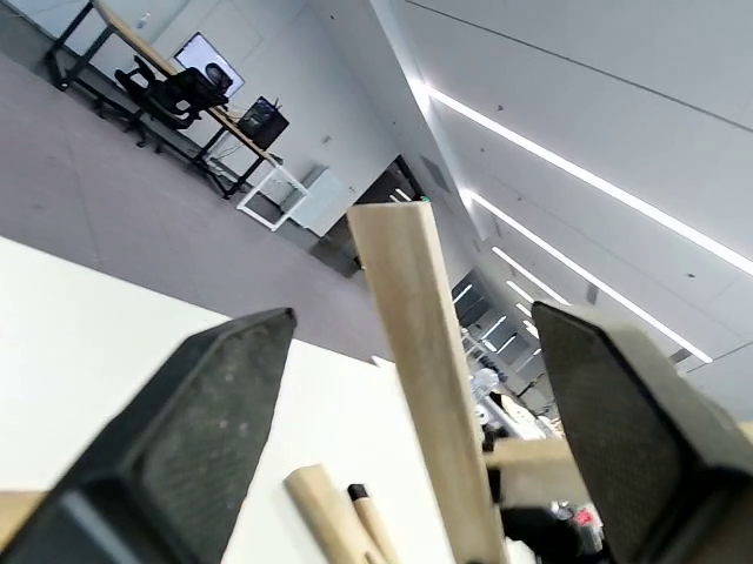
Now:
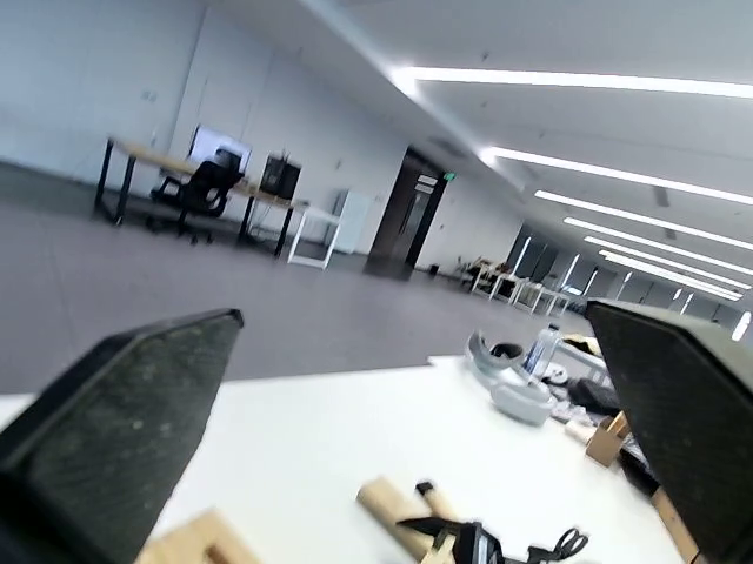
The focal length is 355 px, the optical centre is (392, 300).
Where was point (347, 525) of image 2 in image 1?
[273, 512]
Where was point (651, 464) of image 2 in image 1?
on the gripper
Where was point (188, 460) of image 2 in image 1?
on the gripper
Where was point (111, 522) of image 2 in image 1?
on the gripper
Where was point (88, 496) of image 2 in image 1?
on the gripper
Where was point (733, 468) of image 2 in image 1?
on the gripper
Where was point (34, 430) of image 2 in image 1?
on the gripper
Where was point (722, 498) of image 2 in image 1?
on the gripper
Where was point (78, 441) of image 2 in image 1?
on the gripper
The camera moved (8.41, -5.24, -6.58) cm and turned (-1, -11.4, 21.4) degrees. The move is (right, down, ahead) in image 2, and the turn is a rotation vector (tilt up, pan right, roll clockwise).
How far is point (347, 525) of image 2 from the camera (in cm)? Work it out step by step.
Match in image 1: (273, 512)
Lens distortion: small
Without the rotation = (273, 512) rotated by (1, 11.4, -21.4) degrees = (427, 514)
Parallax in x = 427 - 347 = 80 px
Pixels from centre = 427 - 392 = 35 px
Depth = (focal length × move right - pixels from centre × move ahead) / parallax = (355 × 8.41 - 35 × (-6.58)) / 80 = (2985.55 - (-230.3)) / 80 = 3215.85 / 80 = 40.2 cm
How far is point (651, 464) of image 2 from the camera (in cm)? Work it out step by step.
Match in image 1: it moves with the camera, so can't triangulate
Depth ≈ 7.0 cm
